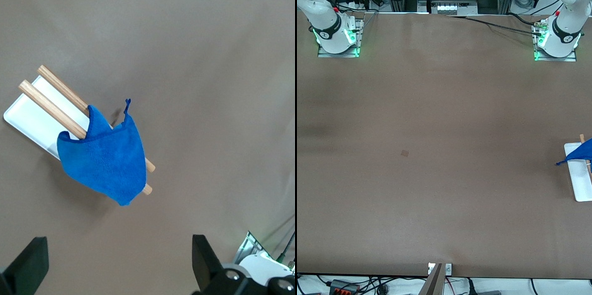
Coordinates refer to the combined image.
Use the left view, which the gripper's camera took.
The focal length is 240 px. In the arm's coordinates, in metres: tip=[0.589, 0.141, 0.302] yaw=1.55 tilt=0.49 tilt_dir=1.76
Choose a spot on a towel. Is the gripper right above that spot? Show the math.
Towel: pixel (106, 159)
Where the gripper would land: (52, 186)
Error right in the image ≈ 0.050 m
Error up in the image ≈ 0.050 m
Image right, in the arm's axes = (cos(yaw), sin(yaw)) = (cos(1.55), sin(1.55)) = (0.021, 1.000)
Image up, in the arm's axes = (-sin(yaw), cos(yaw)) = (-1.000, 0.021)
Move = error right × image right + error up × image up = 0.050 × (0.021, 1.000) + 0.050 × (-1.000, 0.021) = (-0.049, 0.051) m
Goal = tip + move = (0.589, 0.141) + (-0.049, 0.051) = (0.540, 0.192) m
Distance to move = √((-0.049)² + 0.051²) = 0.071 m
Lined up (within 0.02 m)? 0.071 ≥ 0.02, so no
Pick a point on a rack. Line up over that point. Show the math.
Rack: pixel (27, 117)
Where the gripper would land: (52, 186)
Error right in the image ≈ -0.041 m
Error up in the image ≈ 0.121 m
Image right, in the arm's axes = (cos(yaw), sin(yaw)) = (cos(1.55), sin(1.55)) = (0.021, 1.000)
Image up, in the arm's axes = (-sin(yaw), cos(yaw)) = (-1.000, 0.021)
Move = error right × image right + error up × image up = -0.041 × (0.021, 1.000) + 0.121 × (-1.000, 0.021) = (-0.122, -0.038) m
Goal = tip + move = (0.589, 0.141) + (-0.122, -0.038) = (0.467, 0.103) m
Distance to move = √((-0.122)² + (-0.038)²) = 0.128 m
Lined up to begin with (within 0.02 m)? 0.128 ≥ 0.02, so no
